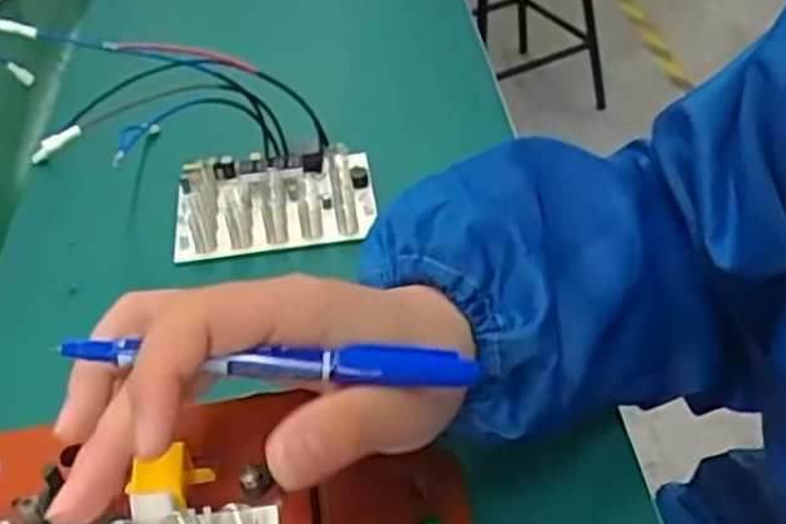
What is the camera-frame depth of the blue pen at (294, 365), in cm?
27.2
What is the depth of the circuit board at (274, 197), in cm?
55.4
